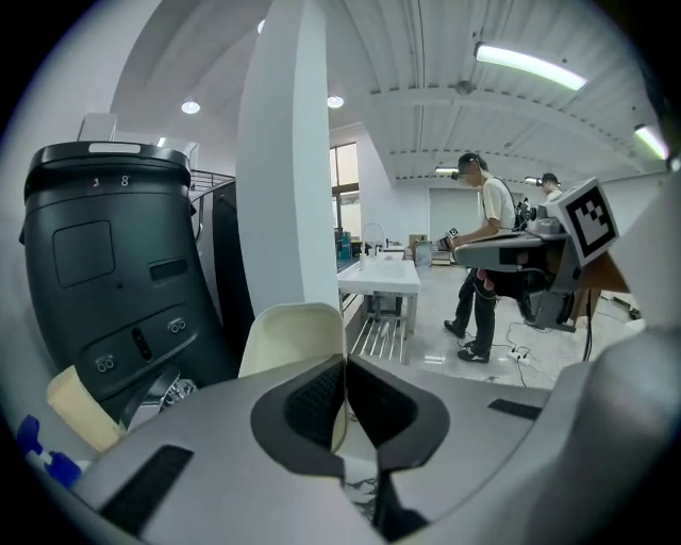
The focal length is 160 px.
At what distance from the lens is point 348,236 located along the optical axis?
4725 mm

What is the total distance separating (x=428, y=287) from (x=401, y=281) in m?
2.503

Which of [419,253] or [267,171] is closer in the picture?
[267,171]

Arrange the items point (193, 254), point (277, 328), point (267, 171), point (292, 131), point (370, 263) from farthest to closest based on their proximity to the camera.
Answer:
point (370, 263), point (193, 254), point (267, 171), point (292, 131), point (277, 328)

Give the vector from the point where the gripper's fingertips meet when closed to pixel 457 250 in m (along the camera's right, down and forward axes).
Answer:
(0.134, -0.082, 0.064)

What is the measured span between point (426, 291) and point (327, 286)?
2.764 metres

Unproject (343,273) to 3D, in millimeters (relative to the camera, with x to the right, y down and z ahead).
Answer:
(5, -5, 1056)

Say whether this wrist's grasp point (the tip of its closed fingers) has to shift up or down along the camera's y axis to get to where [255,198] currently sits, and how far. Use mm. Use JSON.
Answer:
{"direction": "up", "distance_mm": 263}

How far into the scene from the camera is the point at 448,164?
9.700 ft

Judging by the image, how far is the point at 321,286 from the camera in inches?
18.90

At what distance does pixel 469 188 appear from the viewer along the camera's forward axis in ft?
12.931

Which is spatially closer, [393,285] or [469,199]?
[393,285]

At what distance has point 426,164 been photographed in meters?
3.211

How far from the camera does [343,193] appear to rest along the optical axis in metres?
5.161

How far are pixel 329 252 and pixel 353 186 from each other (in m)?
5.316

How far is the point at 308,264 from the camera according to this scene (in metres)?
0.409

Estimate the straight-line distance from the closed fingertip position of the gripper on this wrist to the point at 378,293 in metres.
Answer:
0.749

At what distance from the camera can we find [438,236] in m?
4.569

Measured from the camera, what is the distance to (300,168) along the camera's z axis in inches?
13.73

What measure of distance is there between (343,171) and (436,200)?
321.3 cm

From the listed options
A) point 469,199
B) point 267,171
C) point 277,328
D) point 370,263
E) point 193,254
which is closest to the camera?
point 277,328

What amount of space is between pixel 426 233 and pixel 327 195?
4.919 metres

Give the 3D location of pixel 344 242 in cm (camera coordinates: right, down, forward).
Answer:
(5.4, -93.0, 465.9)

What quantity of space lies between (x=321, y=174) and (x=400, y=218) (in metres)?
4.814

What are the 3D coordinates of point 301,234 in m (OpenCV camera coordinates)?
(-0.098, -0.094, 0.376)

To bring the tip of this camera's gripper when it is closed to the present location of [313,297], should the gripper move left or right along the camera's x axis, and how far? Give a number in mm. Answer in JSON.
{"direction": "left", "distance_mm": 88}
